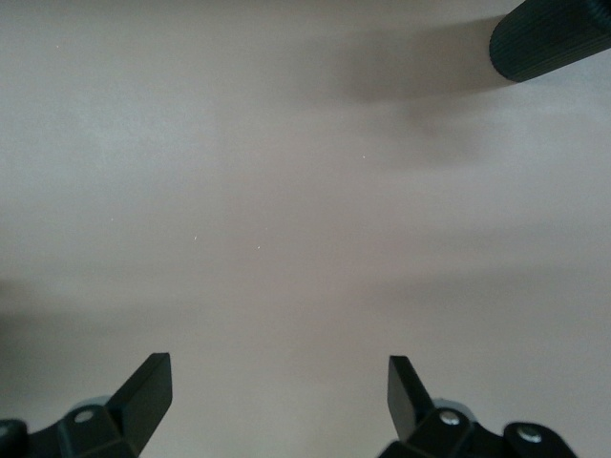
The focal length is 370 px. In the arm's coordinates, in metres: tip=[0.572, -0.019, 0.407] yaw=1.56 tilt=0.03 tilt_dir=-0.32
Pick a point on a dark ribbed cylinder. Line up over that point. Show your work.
Dark ribbed cylinder: pixel (544, 35)
Where the gripper would land: (300, 232)
Gap right in the picture ~ 0.266 m
Gap up in the picture ~ 0.228 m
Picture right, in the arm's axes = (cos(yaw), sin(yaw)) = (cos(1.56), sin(1.56)) = (0.011, 1.000)
Picture up, in the arm's axes = (-sin(yaw), cos(yaw)) = (-1.000, 0.011)
Move = gap right * picture right + gap up * picture up = 0.266 * (0.011, 1.000) + 0.228 * (-1.000, 0.011) = (-0.225, 0.269) m
New position = tip + move = (0.572, -0.019) + (-0.225, 0.269) = (0.347, 0.250) m
Length of the move = sqrt((-0.225)**2 + 0.269**2) = 0.351 m
Lined up before moving (within 0.02 m)? 0.351 >= 0.02, so no
